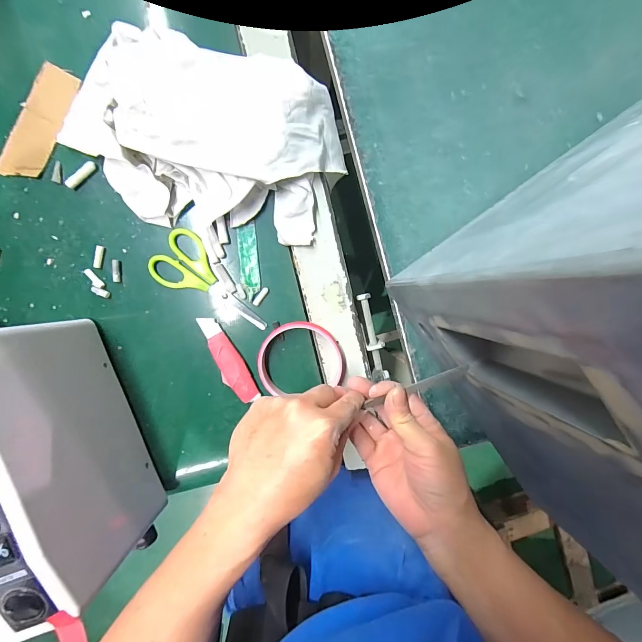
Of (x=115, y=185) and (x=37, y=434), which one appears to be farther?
(x=115, y=185)

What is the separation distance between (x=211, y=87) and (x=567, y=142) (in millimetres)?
364

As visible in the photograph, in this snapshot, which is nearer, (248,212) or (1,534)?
(1,534)

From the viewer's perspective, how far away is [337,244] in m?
0.351

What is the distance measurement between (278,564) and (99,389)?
22.4cm

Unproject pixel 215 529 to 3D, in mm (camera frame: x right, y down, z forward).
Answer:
(-60, 119, 196)

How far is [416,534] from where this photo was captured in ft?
0.806

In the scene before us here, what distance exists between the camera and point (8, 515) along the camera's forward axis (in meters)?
0.213

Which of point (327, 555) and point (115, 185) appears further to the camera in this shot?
point (115, 185)

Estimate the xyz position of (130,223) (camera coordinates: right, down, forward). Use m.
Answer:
(-0.195, -0.100, 0.351)

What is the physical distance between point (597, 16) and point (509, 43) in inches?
3.97

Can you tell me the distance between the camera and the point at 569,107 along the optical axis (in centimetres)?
36.8

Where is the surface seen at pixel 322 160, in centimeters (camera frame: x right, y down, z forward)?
(0.2, -15.8, 33.8)

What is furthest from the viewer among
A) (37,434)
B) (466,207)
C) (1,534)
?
(466,207)

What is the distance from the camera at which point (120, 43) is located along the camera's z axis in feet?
1.006

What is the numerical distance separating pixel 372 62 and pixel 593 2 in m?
0.243

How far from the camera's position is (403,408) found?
26.5 cm

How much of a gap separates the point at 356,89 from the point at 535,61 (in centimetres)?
19.4

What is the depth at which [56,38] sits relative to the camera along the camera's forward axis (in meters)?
0.334

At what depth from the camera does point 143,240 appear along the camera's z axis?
0.351 meters

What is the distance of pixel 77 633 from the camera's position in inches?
8.98

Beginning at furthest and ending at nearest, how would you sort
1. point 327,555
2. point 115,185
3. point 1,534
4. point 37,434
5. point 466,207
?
1. point 466,207
2. point 115,185
3. point 327,555
4. point 37,434
5. point 1,534

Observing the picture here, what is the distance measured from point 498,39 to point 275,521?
486 millimetres
